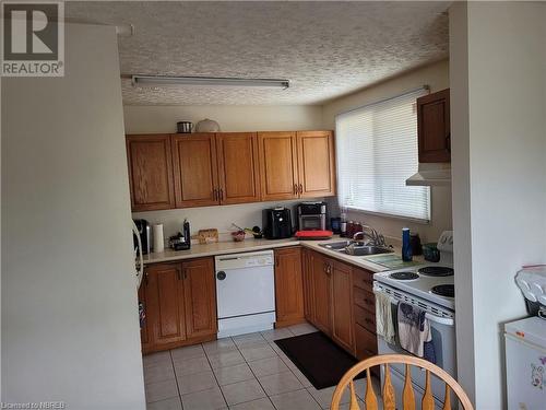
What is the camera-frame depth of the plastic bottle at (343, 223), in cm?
447.3
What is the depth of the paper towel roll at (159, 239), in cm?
400.4
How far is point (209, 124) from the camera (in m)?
4.17
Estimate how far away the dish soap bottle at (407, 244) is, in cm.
312.7
